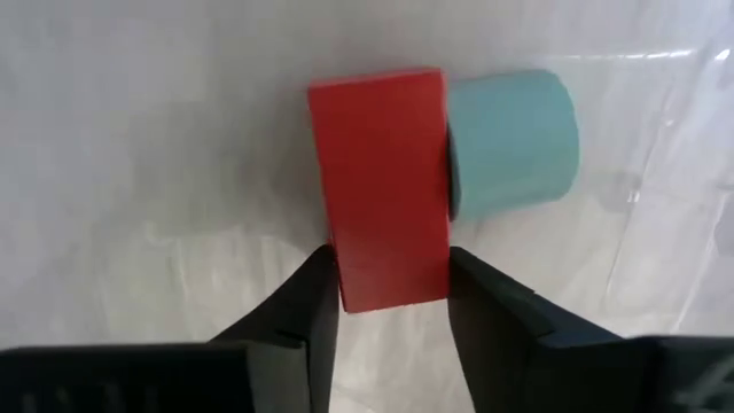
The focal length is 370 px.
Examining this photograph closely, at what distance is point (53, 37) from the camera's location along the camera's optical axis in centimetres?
8.4

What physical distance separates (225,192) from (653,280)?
14.4cm

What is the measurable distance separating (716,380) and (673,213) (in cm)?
10.7

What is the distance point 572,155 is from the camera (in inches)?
3.35

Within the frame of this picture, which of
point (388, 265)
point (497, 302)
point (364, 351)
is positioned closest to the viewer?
point (497, 302)

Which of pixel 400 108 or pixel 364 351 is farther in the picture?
pixel 364 351

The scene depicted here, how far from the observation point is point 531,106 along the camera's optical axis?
0.084 metres

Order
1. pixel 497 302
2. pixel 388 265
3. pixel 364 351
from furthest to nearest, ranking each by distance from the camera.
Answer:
pixel 364 351
pixel 388 265
pixel 497 302

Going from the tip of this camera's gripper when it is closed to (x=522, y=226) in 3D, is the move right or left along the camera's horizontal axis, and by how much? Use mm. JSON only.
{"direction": "right", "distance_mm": 38}

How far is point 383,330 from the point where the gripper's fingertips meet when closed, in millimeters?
30

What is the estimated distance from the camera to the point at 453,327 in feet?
0.313

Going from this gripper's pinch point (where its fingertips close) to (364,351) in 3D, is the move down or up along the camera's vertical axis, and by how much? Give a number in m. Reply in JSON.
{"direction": "down", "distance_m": 0.033}

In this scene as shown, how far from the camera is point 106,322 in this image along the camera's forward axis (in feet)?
0.372

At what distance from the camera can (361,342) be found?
0.126m

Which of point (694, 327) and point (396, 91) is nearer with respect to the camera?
point (396, 91)

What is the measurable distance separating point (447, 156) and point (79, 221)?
0.099 metres

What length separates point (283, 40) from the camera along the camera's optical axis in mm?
88

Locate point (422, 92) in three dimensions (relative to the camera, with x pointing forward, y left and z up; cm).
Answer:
(8.0, -1.2, 2.4)

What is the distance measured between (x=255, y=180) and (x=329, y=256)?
0.029 metres

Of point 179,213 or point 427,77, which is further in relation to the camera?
point 179,213

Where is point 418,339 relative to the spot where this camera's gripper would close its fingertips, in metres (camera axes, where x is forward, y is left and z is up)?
(0.019, -0.008, -0.028)

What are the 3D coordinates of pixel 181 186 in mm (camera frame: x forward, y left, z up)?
(99, 49, 4)

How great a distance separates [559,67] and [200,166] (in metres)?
0.098

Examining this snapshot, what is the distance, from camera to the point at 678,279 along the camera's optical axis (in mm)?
129

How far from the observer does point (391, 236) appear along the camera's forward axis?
0.295ft

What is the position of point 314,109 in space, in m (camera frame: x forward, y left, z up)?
(0.079, 0.011, 0.020)

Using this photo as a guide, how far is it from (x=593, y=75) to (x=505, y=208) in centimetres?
4.6
